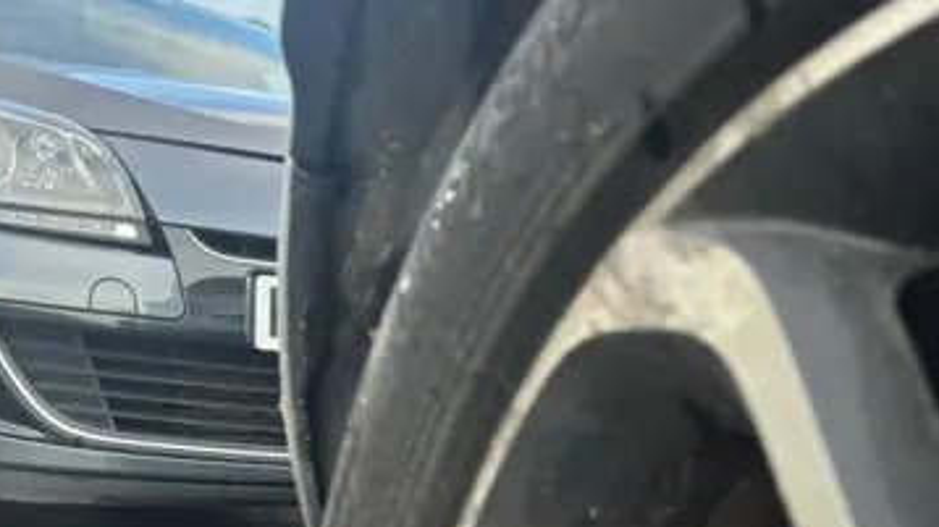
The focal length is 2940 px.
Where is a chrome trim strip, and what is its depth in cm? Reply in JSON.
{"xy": [106, 436], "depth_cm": 412.2}
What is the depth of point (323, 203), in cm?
269.3
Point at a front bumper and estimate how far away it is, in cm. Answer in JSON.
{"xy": [3, 402], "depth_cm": 409.9}
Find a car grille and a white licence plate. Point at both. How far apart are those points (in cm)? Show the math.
Car grille: pixel (150, 384), depth ≈ 415.7 cm
White licence plate: pixel (266, 313), depth ≈ 416.6 cm
Offset across the image ≈ 19.1 cm
Depth offset = 416.6 − 415.7 = 0.9 cm
Straight-line distance = √(offset across the image² + depth offset²) = √(19.1² + 0.9²) = 19.1 cm
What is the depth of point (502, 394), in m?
2.471
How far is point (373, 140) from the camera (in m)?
2.667
